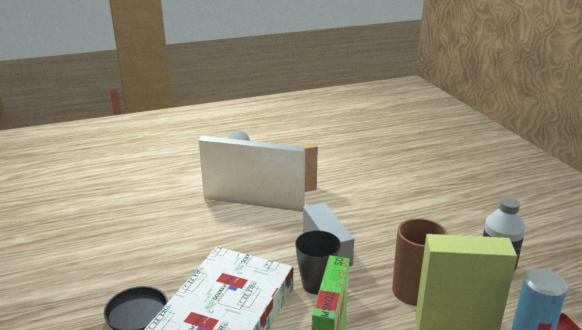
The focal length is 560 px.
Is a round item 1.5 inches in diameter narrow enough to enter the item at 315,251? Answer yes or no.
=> Yes.
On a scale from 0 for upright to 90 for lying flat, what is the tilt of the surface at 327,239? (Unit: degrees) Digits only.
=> 5
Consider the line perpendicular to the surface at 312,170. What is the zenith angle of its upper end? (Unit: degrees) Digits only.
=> 90
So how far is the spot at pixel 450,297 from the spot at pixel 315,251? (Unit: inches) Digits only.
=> 9.4
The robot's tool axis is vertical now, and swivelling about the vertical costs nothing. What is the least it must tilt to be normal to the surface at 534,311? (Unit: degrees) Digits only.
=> 90
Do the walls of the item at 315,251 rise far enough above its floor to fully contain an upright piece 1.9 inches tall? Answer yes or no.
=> Yes.
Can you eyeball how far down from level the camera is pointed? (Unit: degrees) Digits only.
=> 28
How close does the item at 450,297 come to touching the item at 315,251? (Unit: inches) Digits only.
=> 5.1
